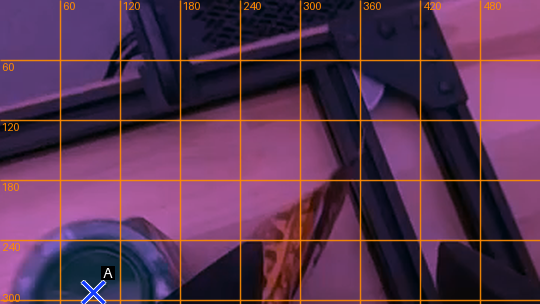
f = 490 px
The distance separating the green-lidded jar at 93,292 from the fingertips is 7.9 cm.
